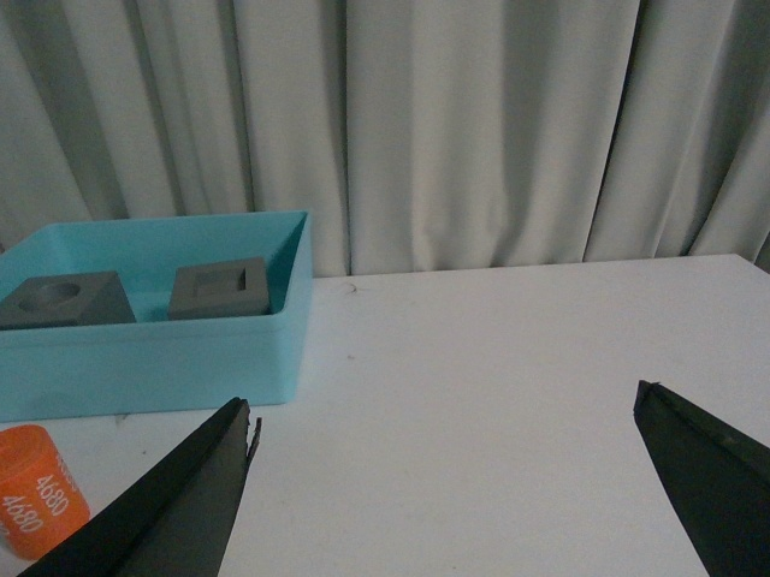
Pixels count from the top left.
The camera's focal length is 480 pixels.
(1) Along the gripper's pointing direction, how far is the fingertip plane from the cylinder at [36, 493]?
(A) 19.1 centimeters (B) 11.8 centimeters (C) 7.3 centimeters
Solution: B
(2) What side-to-side motion aligns the claw with the cylinder at [36, 493]?
(A) left by 22.7 centimeters (B) right by 22.7 centimeters
Solution: A
